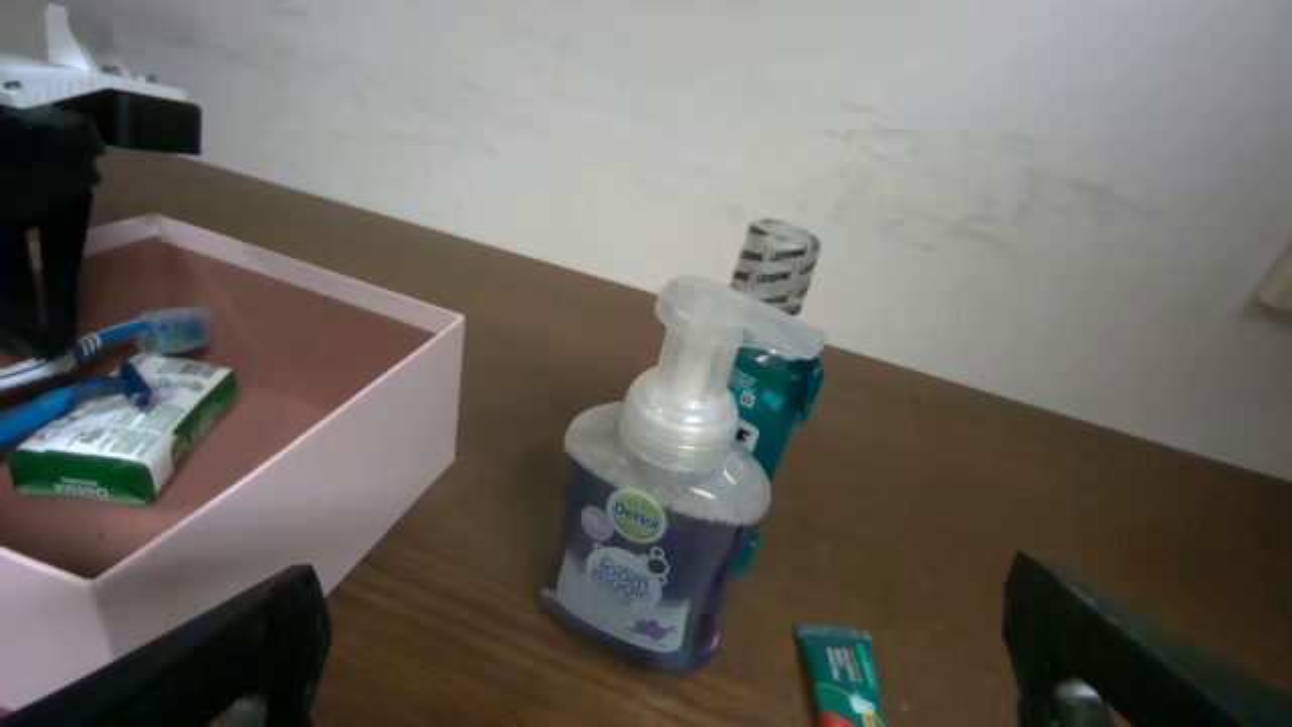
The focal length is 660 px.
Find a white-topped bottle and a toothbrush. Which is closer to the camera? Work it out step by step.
White-topped bottle: at (667, 493), depth ≈ 23.1 cm
Toothbrush: at (172, 332), depth ≈ 35.4 cm
Comparison: 23.1 < 35.4
Closer: white-topped bottle
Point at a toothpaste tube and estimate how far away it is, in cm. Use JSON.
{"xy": [832, 645], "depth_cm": 29.9}
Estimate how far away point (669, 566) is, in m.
0.245
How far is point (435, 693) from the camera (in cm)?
25.2
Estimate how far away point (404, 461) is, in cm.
31.0
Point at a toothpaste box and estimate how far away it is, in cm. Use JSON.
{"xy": [105, 455], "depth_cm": 28.1}
